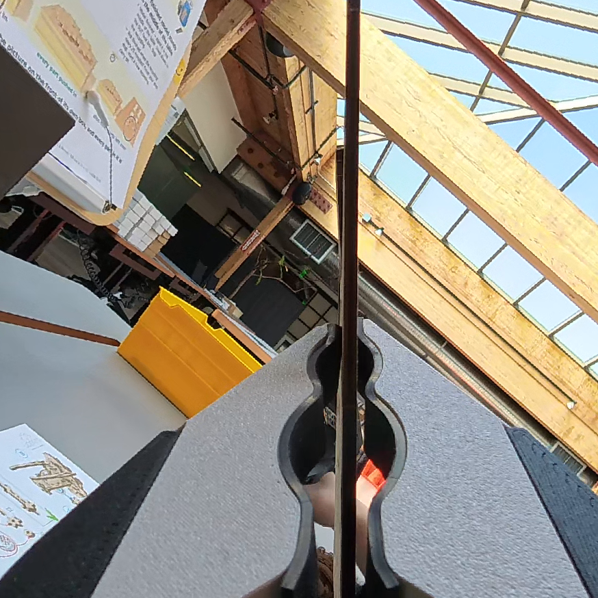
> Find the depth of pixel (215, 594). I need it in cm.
7
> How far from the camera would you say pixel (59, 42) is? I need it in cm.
44
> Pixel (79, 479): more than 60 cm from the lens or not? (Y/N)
N
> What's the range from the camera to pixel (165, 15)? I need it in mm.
557
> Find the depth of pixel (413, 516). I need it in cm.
7
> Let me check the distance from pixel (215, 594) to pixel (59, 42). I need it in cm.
46
